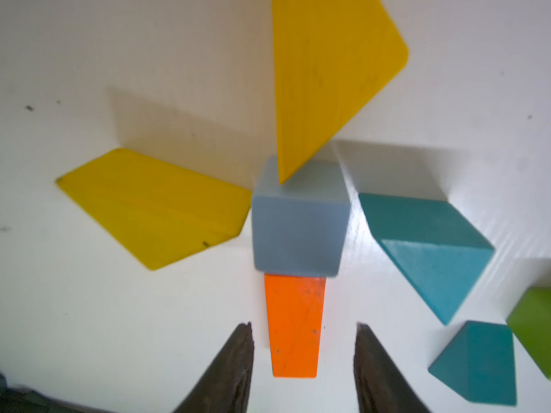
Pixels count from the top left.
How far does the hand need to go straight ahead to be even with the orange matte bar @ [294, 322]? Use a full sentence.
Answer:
Along the gripper's pointing direction, the orange matte bar @ [294, 322] lies ahead of the fingertips by 0.8 inches.
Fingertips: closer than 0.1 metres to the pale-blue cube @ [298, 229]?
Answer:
Yes
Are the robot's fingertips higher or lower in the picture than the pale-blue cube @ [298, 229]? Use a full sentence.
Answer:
The robot's fingertips are lower in the picture.
